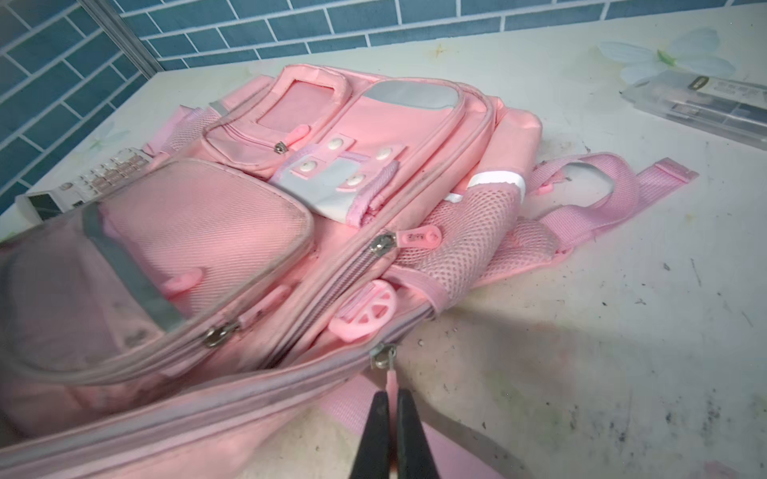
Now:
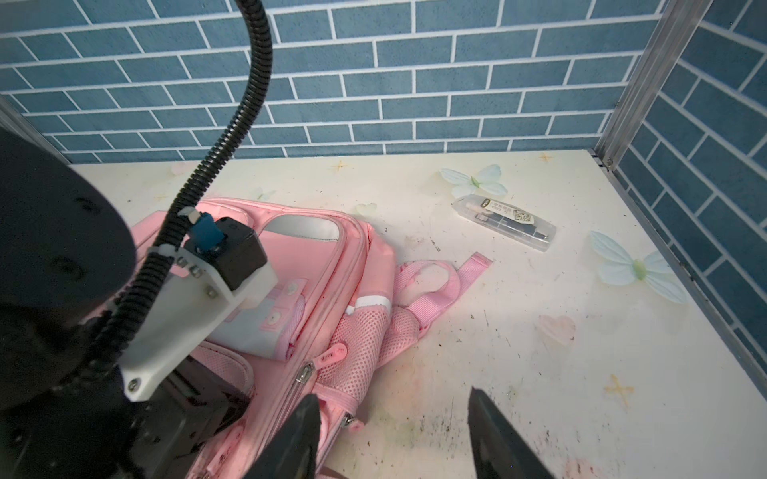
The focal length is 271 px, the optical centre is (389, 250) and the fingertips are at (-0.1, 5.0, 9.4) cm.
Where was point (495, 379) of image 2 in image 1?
[719, 376]
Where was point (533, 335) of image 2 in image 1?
out of view
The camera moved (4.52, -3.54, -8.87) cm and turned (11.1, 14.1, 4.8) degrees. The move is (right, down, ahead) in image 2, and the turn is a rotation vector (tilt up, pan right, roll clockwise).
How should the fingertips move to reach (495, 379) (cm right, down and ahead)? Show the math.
Match in image 1: (719, 376)
Lens distortion: small
Corrected for the turn = (719, 376) rotated by (-11.1, -14.1, -4.8) degrees = (619, 385)
Disparity in x = 619 - 495 = 124 px
Pixels from centre = 619 - 389 = 230 px
Depth = (focal length * move right - pixels from centre * move ahead) / disparity = (271 * 4.52 - 230 * (-8.87)) / 124 = (1224.92 - (-2040.1)) / 124 = 3265.02 / 124 = 26.3 cm
Right of the camera: about 10.2 cm
Down from the camera: about 11.7 cm
From the fingertips = (right, down, depth) - fingertips = (10.2, 11.7, 26.3) - (-0.1, 5.0, 9.4) = (10.3, 6.7, 16.9) cm
If I closed now, would that point be between the fingertips? no
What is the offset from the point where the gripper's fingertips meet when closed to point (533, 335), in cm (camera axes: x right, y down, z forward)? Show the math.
Match in image 1: out of view, so can't triangulate
Depth: about 28.8 cm
Right of the camera: about 15.3 cm
Down from the camera: about 8.5 cm
From the fingertips = (right, down, depth) - fingertips = (15.3, 8.5, 28.8) - (-0.1, 5.0, 9.4) = (15.4, 3.5, 19.4) cm
If I closed now, would that point be between the fingertips? no
